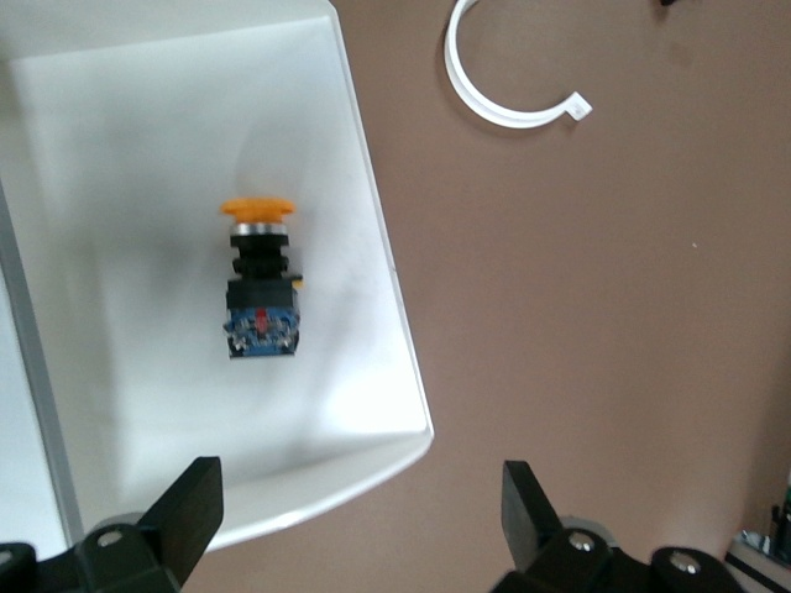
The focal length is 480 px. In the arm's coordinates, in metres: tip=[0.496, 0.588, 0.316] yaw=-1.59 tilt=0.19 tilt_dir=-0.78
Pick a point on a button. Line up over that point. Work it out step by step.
Button: pixel (260, 290)
Spot straight below the gripper: (352, 406)
Offset right in the picture ≈ -0.046 m
Offset up in the picture ≈ 0.066 m
Picture right, in the arm's axes = (cos(yaw), sin(yaw)) = (cos(-1.59), sin(-1.59)) = (-0.019, -1.000)
Picture up, in the arm's axes = (-sin(yaw), cos(yaw)) = (1.000, -0.019)
Move = offset right × picture right + offset up × picture up = -0.046 × (-0.019, -1.000) + 0.066 × (1.000, -0.019) = (0.067, 0.045) m
New position = tip + move = (0.496, 0.588) + (0.067, 0.045) = (0.563, 0.633) m
Length of the move = √(0.067² + 0.045²) = 0.081 m
Lined up before the move (within 0.02 m)? 0.081 ≥ 0.02, so no
